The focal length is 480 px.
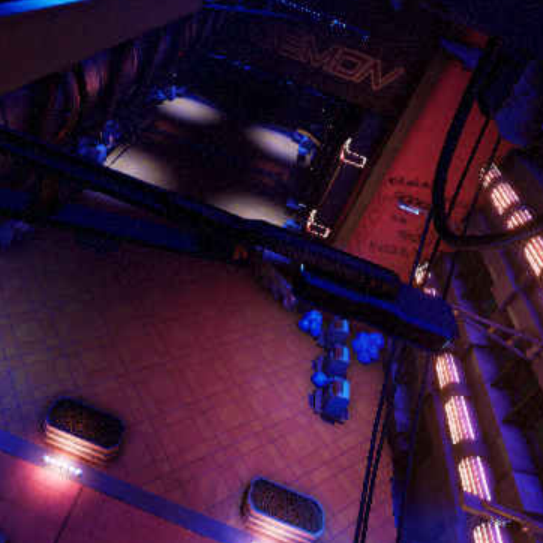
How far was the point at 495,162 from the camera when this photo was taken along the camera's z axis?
17445 millimetres

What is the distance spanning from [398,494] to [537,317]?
304 inches

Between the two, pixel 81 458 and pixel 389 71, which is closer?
pixel 81 458

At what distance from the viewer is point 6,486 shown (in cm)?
1302

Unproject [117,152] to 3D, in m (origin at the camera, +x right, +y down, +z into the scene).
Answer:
(-9.22, -7.15, 27.23)

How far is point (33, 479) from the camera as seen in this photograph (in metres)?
13.4

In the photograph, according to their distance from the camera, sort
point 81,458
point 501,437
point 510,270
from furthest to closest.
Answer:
point 510,270, point 81,458, point 501,437

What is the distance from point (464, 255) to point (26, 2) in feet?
61.3

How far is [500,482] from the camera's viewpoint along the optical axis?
1278 centimetres

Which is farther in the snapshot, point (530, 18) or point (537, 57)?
point (530, 18)

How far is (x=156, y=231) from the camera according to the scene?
2263 mm

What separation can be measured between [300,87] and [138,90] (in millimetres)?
15367

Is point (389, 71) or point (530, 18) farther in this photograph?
point (389, 71)

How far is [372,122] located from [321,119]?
18318mm

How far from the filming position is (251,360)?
63.5 ft

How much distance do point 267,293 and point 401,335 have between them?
20.5 meters

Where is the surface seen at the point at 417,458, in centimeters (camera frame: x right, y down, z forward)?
(477, 603, 1791)

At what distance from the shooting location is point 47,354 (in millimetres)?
16104

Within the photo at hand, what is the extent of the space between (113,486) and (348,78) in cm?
1574

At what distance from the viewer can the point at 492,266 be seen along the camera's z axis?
1615 centimetres

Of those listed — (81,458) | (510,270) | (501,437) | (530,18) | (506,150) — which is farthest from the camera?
(506,150)

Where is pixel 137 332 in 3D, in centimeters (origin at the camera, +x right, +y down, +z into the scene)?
(-509, 218, 1823)

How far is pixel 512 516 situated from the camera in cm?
854
